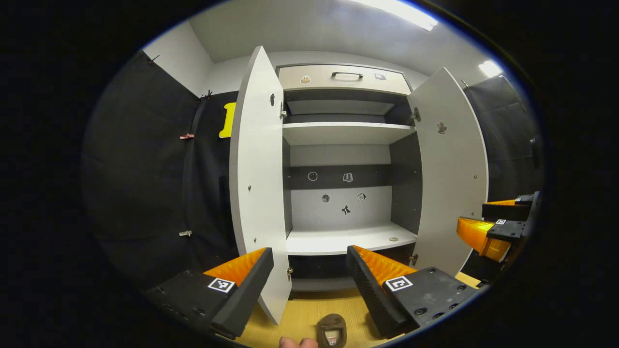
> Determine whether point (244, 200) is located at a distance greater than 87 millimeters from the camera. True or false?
True.
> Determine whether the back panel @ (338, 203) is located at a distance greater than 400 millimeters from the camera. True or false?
True.
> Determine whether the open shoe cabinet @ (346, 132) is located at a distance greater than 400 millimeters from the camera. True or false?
True.
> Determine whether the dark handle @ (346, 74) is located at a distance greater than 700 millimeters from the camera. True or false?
False.
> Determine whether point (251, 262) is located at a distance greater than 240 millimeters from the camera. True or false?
False.
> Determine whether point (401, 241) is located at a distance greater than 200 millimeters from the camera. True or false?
True.
